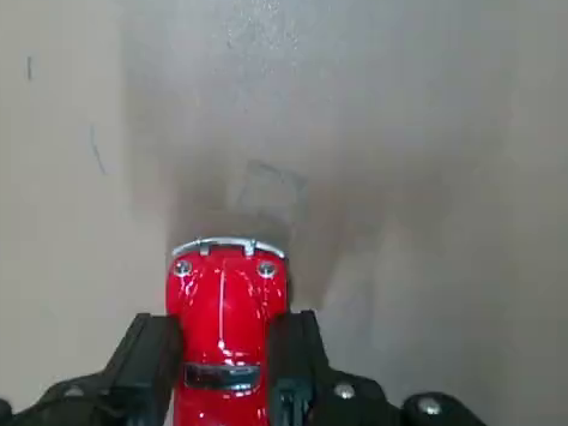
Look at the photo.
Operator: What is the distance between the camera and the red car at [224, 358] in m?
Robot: Approximately 0.142 m
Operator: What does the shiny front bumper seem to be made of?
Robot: It seems to be made of metal or chrome-coloured plastic.
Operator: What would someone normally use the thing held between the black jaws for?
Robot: It looks like a toy car, normally used for play or display.
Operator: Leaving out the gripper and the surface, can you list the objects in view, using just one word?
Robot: Car
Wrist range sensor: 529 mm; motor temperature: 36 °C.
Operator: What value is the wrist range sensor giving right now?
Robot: The wrist range sensor reads 529 mm.
